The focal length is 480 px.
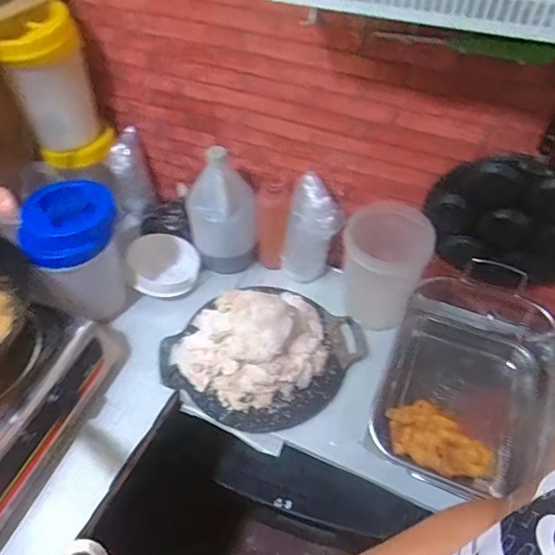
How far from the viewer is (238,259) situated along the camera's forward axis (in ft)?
3.55

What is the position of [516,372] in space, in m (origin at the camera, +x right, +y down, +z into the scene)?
(0.440, 0.175, 0.885)

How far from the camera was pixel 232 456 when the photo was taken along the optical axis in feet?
3.69

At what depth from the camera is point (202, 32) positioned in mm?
865

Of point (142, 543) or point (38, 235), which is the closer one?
point (38, 235)

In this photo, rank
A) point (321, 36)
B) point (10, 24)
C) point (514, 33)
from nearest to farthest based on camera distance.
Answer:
point (514, 33) < point (321, 36) < point (10, 24)

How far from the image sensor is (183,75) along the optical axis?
37.01 inches

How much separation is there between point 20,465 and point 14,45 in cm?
71.9

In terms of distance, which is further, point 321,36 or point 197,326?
point 197,326

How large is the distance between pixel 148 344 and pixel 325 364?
37.5 cm

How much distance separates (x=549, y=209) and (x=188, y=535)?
1.20 metres

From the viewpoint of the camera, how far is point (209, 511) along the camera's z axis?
1.35 metres

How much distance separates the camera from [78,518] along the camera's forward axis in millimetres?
780

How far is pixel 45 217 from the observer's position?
0.84 metres

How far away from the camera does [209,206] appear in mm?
977

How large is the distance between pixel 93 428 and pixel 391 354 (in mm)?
573

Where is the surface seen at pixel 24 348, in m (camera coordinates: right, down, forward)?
(-0.438, 0.122, 0.832)

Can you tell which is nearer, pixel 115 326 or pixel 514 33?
pixel 514 33

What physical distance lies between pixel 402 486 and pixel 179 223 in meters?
0.72

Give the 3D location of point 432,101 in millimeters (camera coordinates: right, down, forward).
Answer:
(238, -270, 735)

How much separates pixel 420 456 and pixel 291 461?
429 millimetres

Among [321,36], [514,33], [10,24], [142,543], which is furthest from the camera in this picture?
[142,543]

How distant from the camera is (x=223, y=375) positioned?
0.92m
